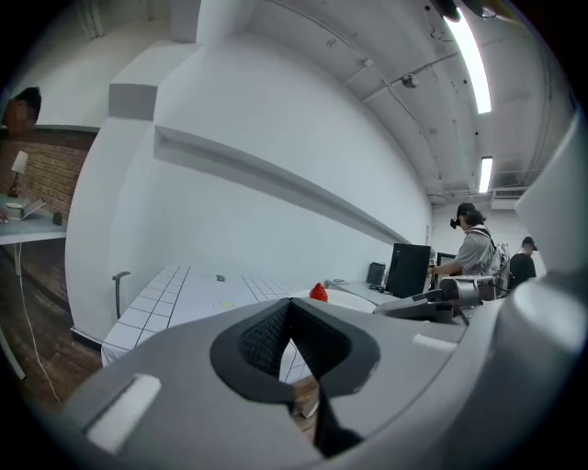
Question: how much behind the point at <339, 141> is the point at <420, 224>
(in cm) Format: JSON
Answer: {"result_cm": 95.8}

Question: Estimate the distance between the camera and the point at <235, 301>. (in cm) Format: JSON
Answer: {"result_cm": 45.3}

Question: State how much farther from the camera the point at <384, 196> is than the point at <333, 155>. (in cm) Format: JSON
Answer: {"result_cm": 35.9}

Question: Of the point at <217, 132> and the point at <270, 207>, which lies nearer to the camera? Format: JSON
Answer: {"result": "point at <217, 132>"}

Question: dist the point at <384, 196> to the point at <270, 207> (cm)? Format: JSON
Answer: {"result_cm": 112.1}

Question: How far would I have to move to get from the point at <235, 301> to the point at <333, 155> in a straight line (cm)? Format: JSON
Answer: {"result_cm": 98.8}

